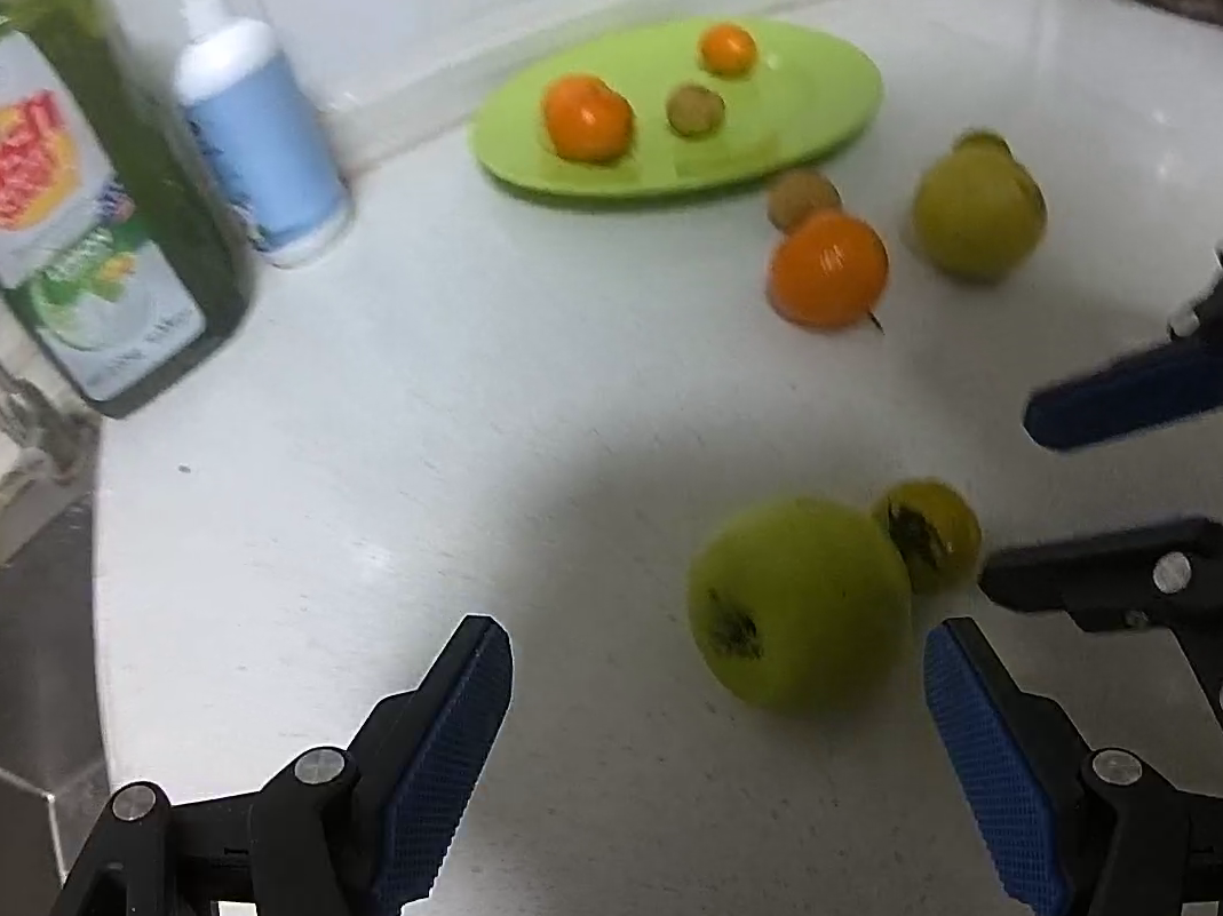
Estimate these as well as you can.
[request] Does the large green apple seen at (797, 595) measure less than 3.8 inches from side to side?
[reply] Yes
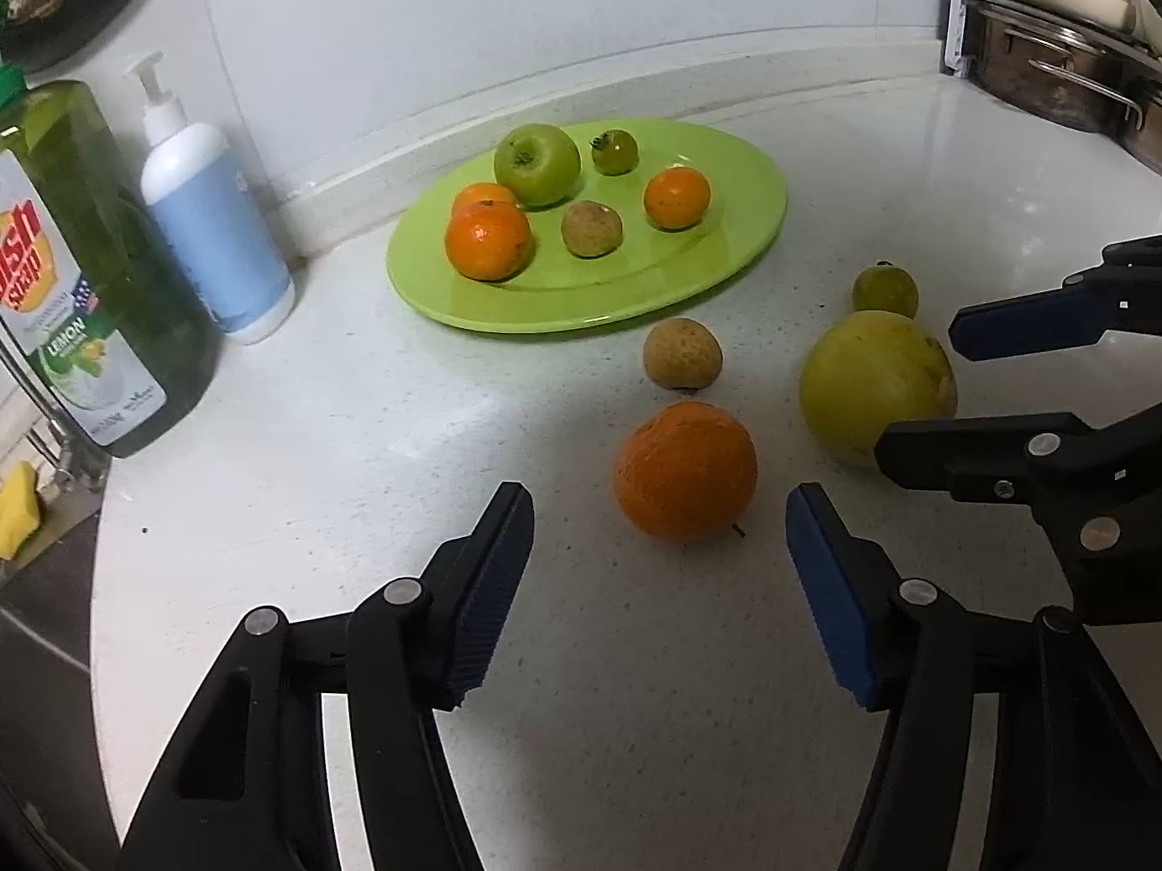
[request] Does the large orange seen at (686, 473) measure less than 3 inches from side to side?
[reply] Yes
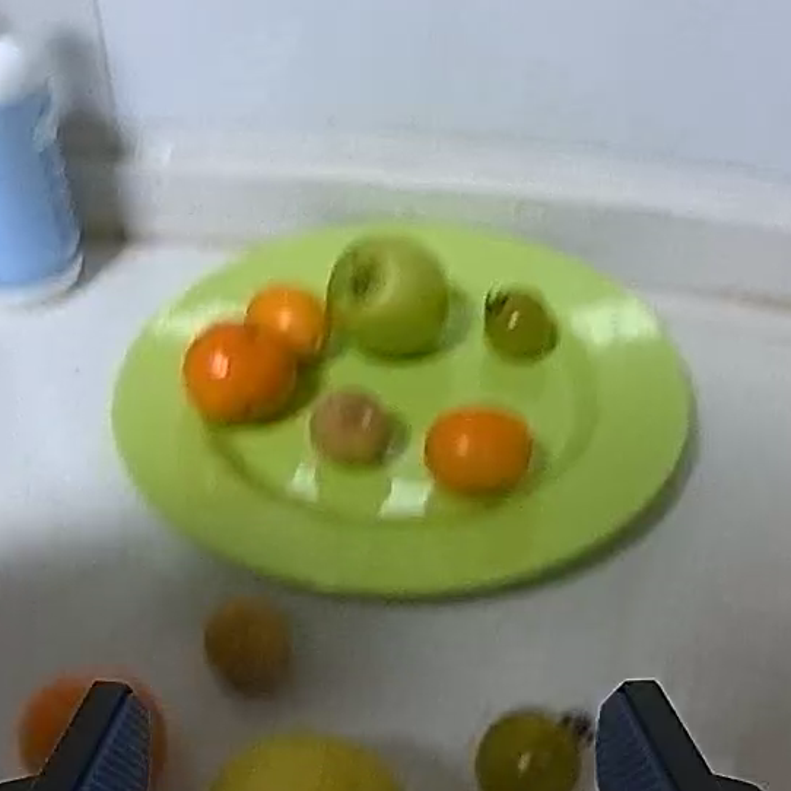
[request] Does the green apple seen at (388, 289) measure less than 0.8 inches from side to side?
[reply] No
